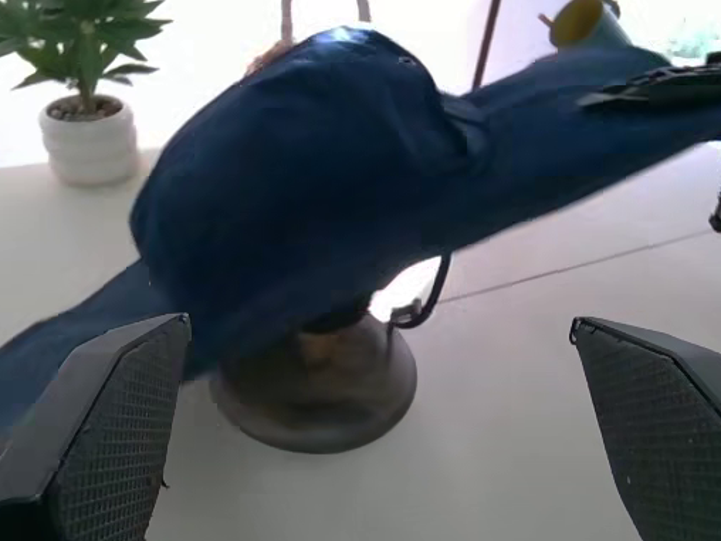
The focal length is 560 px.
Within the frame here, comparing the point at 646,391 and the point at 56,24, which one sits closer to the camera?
the point at 646,391

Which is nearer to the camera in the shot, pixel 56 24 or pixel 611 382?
pixel 611 382

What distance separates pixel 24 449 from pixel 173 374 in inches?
1.44

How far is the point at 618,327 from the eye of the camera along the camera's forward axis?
0.320ft

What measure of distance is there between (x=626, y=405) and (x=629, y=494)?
14 mm

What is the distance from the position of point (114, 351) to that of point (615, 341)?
0.259 feet

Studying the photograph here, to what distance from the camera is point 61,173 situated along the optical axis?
1.996ft

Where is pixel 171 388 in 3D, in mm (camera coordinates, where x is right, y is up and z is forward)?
(-32, -20, 93)

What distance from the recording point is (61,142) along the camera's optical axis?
590mm

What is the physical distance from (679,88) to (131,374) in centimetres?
26.5

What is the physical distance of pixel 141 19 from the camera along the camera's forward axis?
560 mm

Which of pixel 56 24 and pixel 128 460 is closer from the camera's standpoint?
pixel 128 460

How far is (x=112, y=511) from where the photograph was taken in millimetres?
68

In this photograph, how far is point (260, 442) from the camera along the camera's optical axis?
0.342m

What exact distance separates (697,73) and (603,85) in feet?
0.132

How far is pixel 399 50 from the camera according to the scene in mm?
229

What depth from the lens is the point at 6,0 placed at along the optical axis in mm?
529

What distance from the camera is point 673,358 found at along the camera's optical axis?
0.262 ft

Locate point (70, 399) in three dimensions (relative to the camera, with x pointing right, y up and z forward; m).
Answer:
(-0.036, -0.016, 0.066)

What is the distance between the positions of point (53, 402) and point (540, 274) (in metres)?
0.490

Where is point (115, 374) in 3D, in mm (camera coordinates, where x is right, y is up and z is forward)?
(-32, -14, 71)
